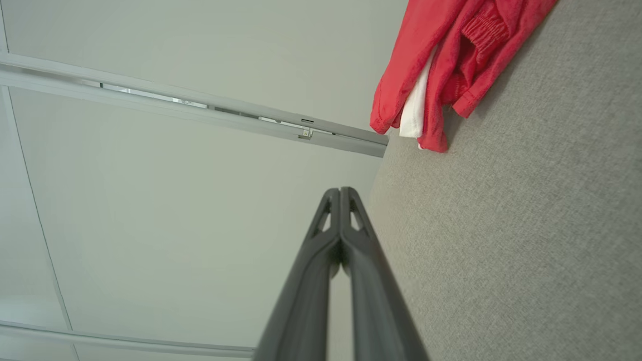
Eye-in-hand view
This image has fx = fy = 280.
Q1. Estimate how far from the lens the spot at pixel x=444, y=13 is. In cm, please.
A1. It's about 19.5 cm away.

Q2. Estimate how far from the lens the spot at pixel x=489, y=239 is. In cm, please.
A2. It's about 17.8 cm away.

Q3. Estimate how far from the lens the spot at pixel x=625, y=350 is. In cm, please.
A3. It's about 10.6 cm away.

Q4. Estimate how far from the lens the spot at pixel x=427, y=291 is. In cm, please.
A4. It's about 22.9 cm away.

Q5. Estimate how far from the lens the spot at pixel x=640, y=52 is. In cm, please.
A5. It's about 10.9 cm away.

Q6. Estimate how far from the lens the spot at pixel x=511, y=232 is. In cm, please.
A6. It's about 16.3 cm away.

